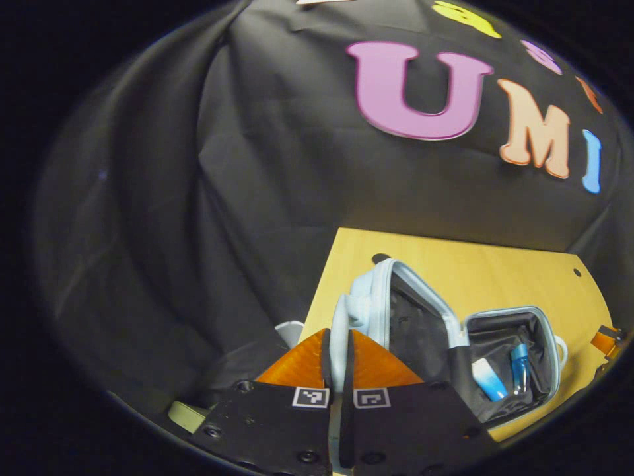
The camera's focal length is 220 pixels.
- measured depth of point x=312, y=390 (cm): 6.2
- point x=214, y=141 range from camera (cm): 50.0
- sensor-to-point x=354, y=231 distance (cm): 64.7
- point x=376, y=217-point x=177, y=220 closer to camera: point x=177, y=220
